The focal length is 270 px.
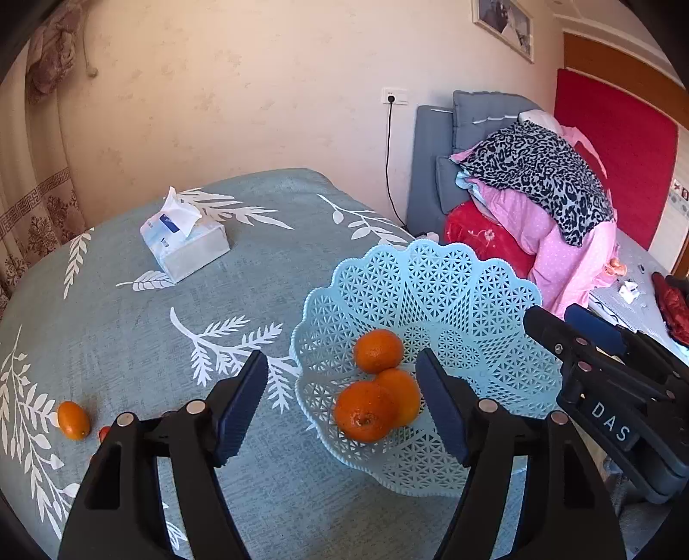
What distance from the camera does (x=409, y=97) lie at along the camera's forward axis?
114.5cm

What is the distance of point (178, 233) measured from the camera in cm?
27.5

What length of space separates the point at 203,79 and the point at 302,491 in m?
1.162

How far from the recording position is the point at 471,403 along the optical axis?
7.5 cm

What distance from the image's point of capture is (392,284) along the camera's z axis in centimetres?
24.9

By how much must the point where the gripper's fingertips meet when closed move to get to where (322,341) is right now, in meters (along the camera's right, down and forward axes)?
(-0.014, 0.009, 0.069)

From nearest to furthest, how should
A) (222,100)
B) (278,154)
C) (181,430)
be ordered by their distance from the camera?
1. (181,430)
2. (222,100)
3. (278,154)

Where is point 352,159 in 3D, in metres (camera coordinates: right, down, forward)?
(0.052, -0.630, 1.228)

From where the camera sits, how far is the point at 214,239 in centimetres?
30.1

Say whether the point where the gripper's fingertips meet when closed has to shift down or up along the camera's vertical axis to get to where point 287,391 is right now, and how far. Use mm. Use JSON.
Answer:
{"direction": "down", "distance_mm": 51}

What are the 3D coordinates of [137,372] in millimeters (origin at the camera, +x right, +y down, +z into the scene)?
(-198, 85, 190)

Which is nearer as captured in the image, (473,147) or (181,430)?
(181,430)

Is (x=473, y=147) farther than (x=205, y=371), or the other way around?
(x=473, y=147)

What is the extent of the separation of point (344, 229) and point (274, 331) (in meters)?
0.188

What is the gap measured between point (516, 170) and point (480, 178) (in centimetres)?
19.9

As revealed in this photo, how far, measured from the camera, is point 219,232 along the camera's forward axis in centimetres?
30.5

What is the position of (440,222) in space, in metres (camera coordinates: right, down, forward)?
(0.565, -0.359, 1.419)

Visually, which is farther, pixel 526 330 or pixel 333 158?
pixel 333 158

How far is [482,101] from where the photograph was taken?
108.3 centimetres

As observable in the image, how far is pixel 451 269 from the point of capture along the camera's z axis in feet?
0.801

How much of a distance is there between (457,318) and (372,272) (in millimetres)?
95

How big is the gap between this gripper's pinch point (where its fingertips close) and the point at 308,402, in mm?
44

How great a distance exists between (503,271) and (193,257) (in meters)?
0.341

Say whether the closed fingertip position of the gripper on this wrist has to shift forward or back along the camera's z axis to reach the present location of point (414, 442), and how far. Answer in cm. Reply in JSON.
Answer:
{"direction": "forward", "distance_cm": 3.1}

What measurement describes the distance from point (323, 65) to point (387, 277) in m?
1.129

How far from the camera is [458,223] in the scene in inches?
50.64

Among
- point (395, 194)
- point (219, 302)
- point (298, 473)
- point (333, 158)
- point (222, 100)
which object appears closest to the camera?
point (298, 473)
